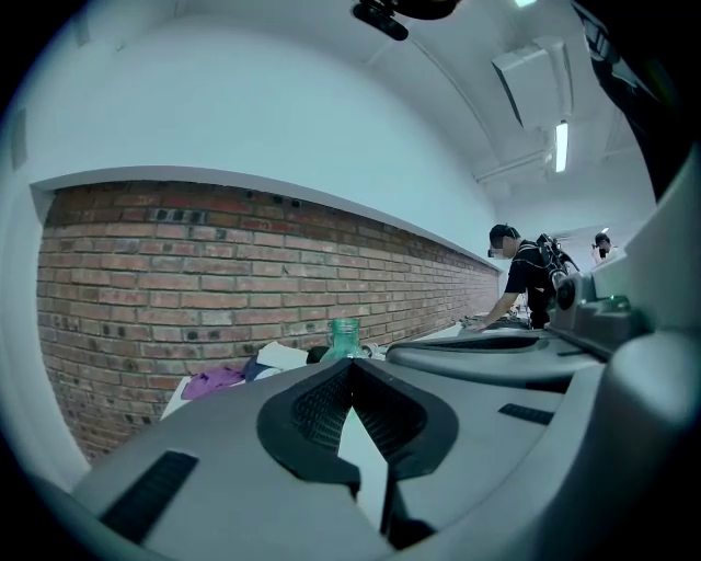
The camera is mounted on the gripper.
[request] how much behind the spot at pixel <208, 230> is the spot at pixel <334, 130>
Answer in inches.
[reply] 5.7
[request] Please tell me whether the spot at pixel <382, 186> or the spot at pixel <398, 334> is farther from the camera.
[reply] spot at pixel <398, 334>
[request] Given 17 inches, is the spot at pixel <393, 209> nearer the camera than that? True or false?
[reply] false
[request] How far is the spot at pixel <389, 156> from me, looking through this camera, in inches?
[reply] 31.3
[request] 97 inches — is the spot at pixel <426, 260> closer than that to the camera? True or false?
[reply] true
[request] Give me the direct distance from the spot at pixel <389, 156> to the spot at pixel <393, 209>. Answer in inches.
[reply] 14.1
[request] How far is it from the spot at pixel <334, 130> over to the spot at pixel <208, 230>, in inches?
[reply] 26.2
